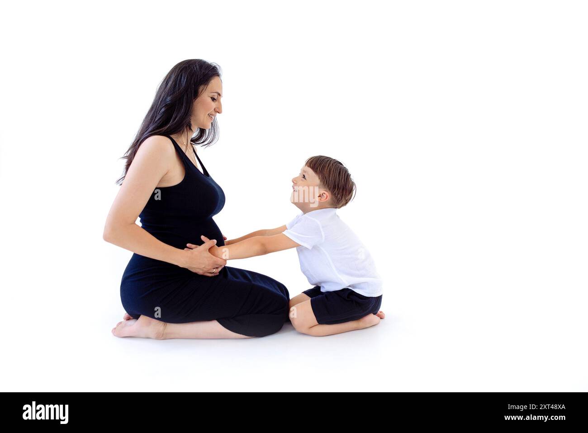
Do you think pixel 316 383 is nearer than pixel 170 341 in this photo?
Yes

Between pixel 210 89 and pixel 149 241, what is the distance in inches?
31.7

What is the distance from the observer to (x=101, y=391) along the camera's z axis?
1865mm

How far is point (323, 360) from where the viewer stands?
2.15 metres

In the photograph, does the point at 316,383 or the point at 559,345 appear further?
the point at 559,345

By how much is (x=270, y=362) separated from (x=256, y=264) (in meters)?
1.51

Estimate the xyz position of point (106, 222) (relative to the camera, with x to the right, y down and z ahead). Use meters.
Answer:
(-0.81, 0.03, 2.11)

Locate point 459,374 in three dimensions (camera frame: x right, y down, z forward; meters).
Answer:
(0.68, 0.65, 2.02)

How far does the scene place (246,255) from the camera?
7.69 feet

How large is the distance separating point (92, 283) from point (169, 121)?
1334 millimetres

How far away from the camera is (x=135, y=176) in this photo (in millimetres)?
2088

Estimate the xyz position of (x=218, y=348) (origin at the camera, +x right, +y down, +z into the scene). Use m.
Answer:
(-0.35, 0.61, 2.28)

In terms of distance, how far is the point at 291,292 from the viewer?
3107 millimetres

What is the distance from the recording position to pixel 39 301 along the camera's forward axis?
2857 mm

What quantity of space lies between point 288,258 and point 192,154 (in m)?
1.43

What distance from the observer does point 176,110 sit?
233 centimetres

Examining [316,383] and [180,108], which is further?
[180,108]

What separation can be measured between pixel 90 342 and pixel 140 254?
0.56m

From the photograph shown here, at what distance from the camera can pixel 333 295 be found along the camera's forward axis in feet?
7.99

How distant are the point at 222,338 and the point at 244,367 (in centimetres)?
34

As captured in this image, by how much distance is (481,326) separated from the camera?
256cm
